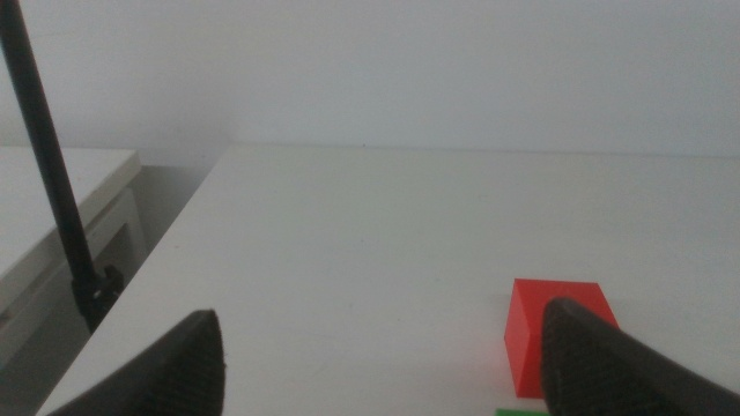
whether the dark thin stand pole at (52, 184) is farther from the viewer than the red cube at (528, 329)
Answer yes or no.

Yes.

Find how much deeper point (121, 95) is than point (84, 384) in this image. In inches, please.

12.0 inches.

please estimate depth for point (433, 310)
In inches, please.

15.2 inches.

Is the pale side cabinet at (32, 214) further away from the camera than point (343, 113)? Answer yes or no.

No.

